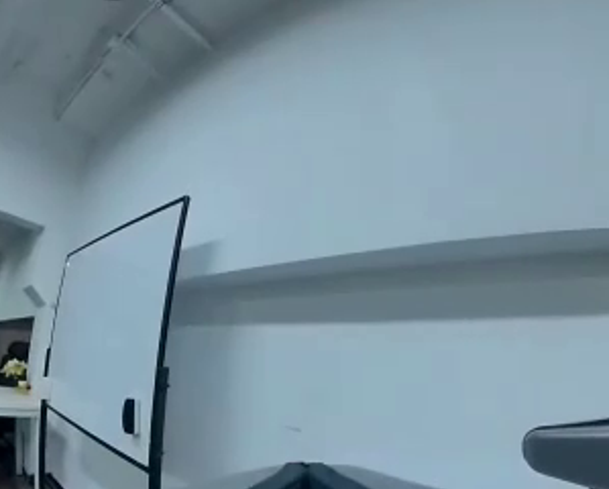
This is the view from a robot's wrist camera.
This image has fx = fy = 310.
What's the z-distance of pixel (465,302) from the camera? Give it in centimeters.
74.6
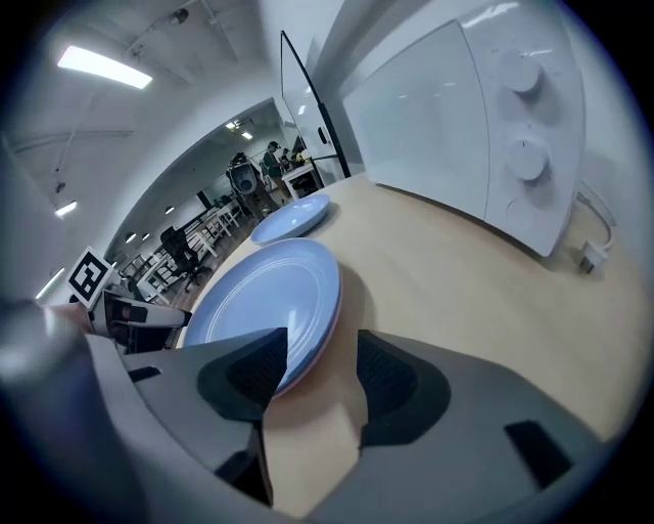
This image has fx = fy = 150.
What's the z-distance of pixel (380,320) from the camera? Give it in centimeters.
14.4
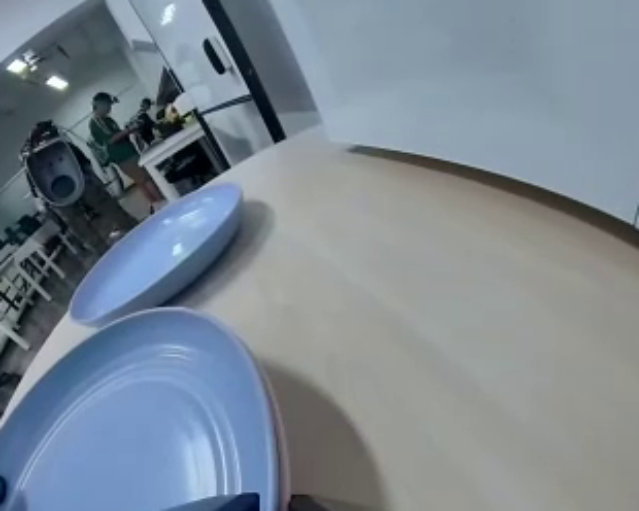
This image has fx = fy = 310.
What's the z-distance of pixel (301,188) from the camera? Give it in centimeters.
37.6
